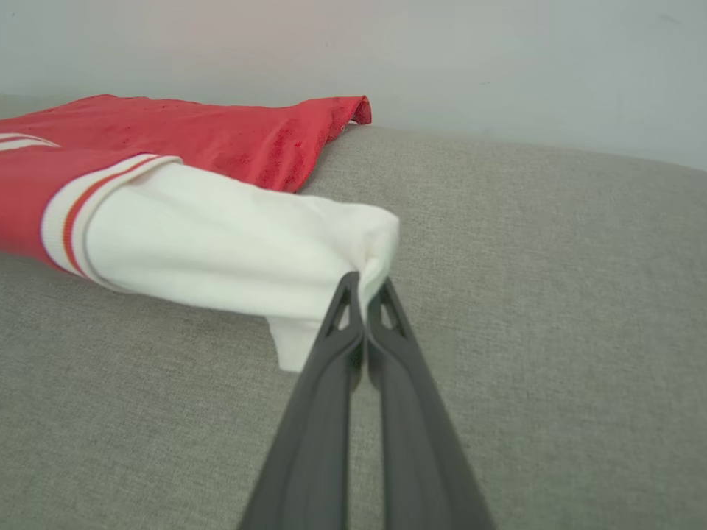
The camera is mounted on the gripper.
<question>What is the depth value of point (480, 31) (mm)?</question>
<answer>roughly 391 mm</answer>
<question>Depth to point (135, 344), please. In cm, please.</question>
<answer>roughly 20 cm</answer>
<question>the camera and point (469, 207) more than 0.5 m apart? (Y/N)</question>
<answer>N</answer>
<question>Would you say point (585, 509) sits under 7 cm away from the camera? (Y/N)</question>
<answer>N</answer>
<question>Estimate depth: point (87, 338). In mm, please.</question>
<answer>roughly 207 mm</answer>
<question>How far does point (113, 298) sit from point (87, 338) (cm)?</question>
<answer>roughly 3 cm</answer>
